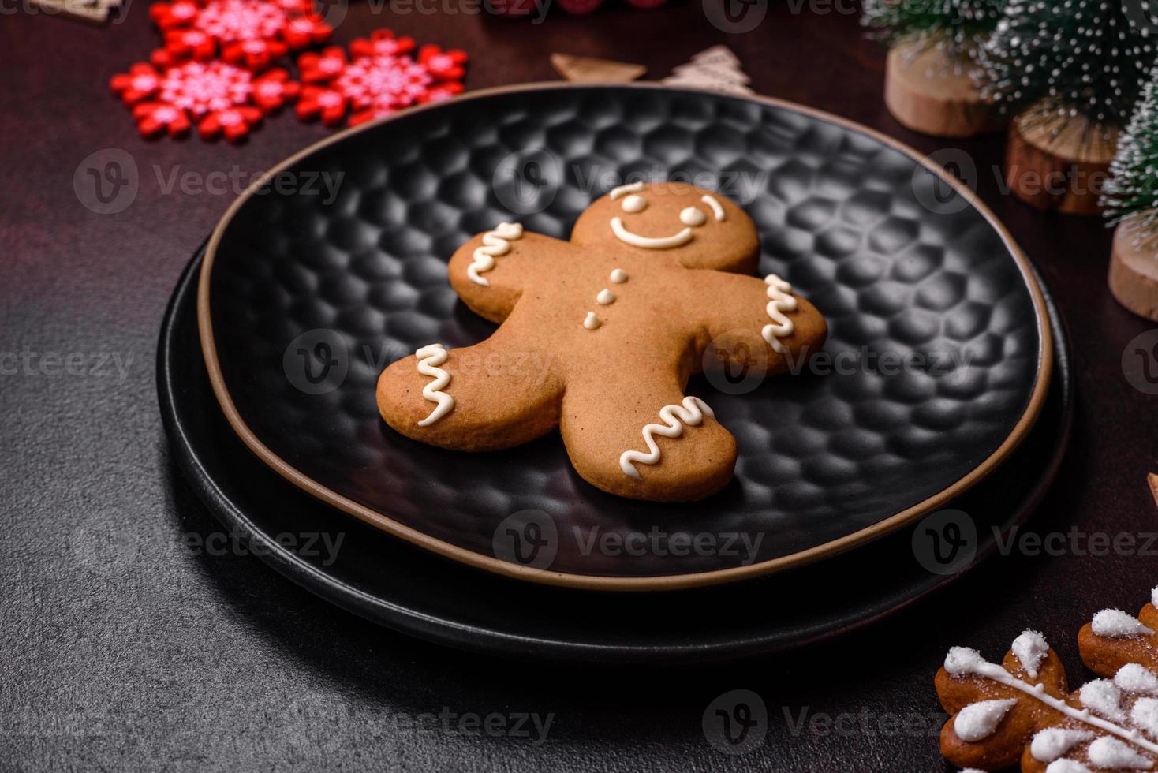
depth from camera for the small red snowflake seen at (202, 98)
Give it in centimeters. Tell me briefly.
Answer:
Estimated at 61.8 centimeters.
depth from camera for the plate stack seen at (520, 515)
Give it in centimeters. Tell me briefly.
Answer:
Estimated at 45.8 centimeters.
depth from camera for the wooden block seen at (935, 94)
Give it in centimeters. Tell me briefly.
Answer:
Estimated at 59.3 centimeters.
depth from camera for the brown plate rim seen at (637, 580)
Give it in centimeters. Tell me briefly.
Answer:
Estimated at 41.9 centimeters.
